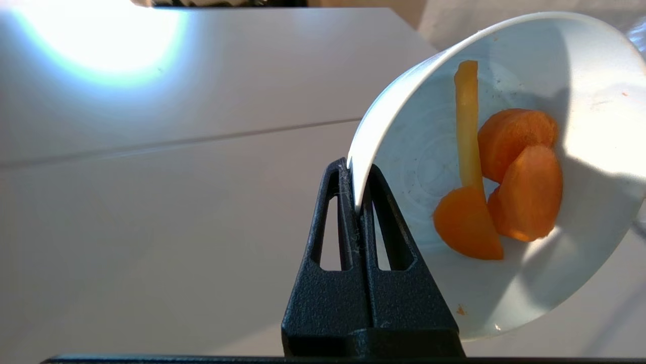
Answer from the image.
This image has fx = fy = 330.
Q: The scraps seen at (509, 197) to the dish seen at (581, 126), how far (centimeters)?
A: approx. 5.0 centimetres
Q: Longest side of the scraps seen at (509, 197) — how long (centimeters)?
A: approx. 5.0 centimetres
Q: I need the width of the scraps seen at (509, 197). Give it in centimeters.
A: approx. 3.2 centimetres
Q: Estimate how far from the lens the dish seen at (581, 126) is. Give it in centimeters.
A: approx. 16.2 centimetres
